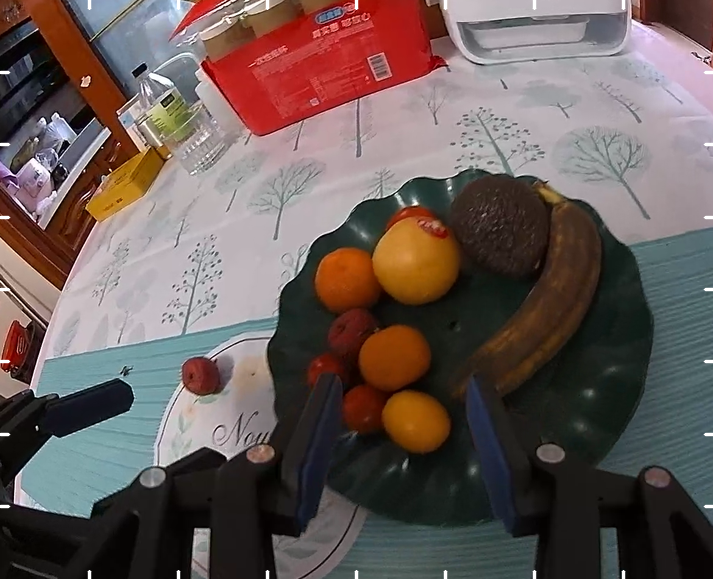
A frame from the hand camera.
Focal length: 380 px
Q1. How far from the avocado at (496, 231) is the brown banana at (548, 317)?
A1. Roughly 2.3 inches

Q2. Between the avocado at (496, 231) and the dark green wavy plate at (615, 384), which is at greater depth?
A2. The avocado

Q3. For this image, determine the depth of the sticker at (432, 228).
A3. Roughly 8.5 inches

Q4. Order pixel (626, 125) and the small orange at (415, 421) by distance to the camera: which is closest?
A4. The small orange at (415, 421)

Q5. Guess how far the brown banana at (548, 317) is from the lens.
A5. Roughly 6.9 inches

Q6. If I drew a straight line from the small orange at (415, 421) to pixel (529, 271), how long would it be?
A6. Roughly 4.1 inches

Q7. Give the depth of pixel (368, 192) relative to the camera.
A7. Roughly 13.4 inches

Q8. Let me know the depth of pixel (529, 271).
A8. Roughly 7.7 inches

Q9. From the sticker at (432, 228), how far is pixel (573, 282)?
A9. Roughly 3.5 inches

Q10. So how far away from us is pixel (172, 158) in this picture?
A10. Roughly 25.3 inches

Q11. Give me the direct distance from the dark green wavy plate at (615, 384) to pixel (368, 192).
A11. Roughly 10.4 inches

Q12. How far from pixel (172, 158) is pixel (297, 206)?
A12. Roughly 17.6 inches

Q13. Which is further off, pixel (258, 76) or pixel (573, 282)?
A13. Pixel (258, 76)

